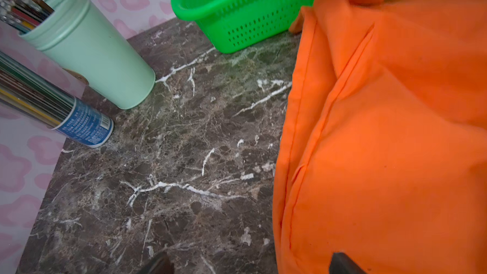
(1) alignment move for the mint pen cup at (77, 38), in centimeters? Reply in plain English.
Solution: Translate 25.4 cm left and 11.3 cm up.
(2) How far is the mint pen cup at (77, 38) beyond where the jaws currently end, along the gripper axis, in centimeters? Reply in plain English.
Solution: Around 24.9 cm to go.
